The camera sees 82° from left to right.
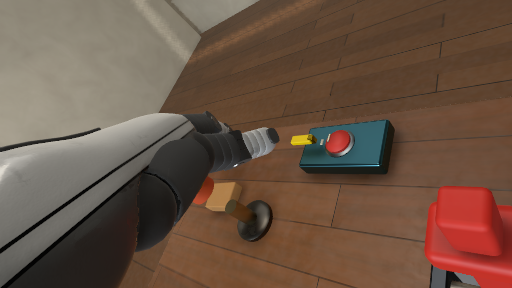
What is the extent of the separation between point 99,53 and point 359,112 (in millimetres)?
3855

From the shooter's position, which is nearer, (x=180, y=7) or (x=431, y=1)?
(x=431, y=1)

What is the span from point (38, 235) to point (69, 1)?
5089 mm

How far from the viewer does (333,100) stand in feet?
7.556

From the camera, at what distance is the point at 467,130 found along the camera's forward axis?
0.758 metres

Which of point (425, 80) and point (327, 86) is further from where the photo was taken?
point (327, 86)

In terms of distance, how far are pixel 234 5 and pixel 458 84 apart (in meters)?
3.972

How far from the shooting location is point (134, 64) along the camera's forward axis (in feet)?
15.119

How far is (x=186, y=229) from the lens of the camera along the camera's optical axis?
1310 millimetres

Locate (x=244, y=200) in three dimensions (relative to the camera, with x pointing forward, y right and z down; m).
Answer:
(1.165, -0.045, 0.223)

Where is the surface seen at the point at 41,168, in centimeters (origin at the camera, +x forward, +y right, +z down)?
(6.1, -4.4, 0.5)

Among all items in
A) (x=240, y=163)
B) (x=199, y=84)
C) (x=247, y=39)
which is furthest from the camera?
(x=199, y=84)

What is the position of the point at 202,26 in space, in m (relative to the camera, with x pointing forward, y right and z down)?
(5.508, -0.999, -2.194)

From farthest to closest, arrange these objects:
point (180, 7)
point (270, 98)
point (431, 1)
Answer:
point (180, 7) → point (270, 98) → point (431, 1)

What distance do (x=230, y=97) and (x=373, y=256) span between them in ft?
9.535

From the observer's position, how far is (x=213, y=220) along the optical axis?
48.13 inches

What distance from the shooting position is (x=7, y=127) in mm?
3484

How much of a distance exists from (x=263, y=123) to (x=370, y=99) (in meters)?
1.009

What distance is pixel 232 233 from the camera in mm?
1110

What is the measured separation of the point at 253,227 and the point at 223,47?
392.9 centimetres

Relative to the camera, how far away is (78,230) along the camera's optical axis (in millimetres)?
57

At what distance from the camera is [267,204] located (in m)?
1.052

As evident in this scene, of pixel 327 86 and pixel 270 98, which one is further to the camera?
pixel 270 98
